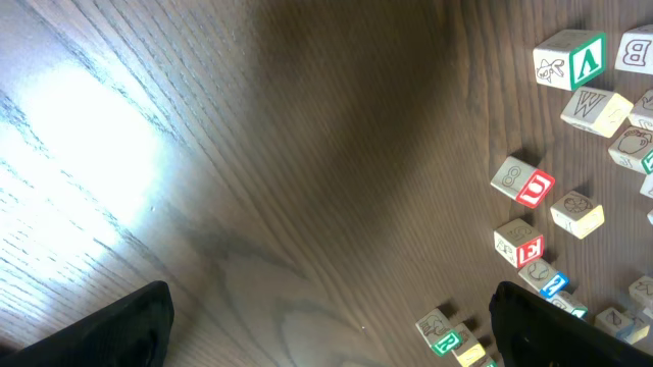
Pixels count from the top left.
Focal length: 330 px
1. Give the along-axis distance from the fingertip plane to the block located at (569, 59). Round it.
About 17 centimeters.
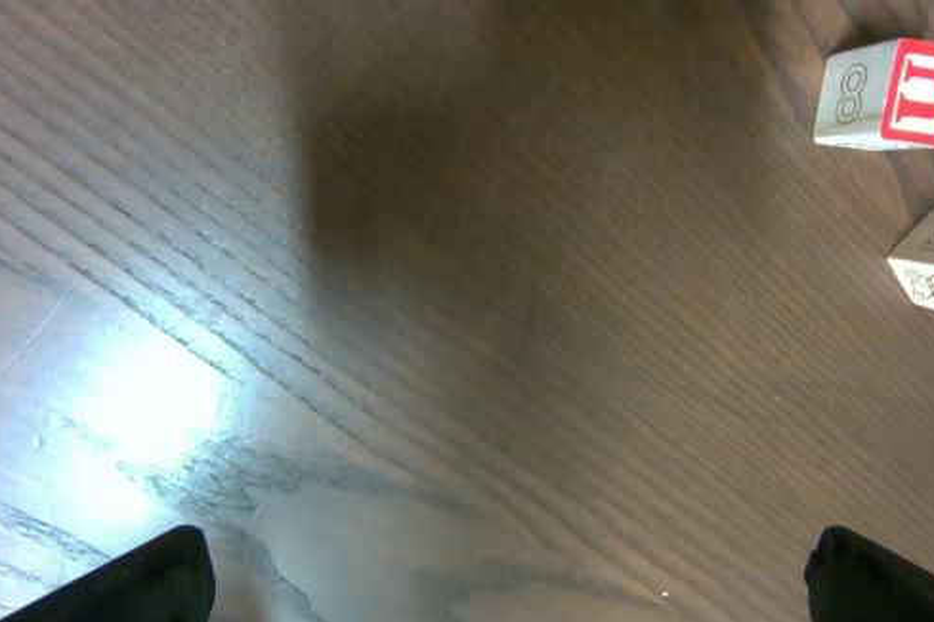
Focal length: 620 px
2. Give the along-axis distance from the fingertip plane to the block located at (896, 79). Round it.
About 14 centimeters.
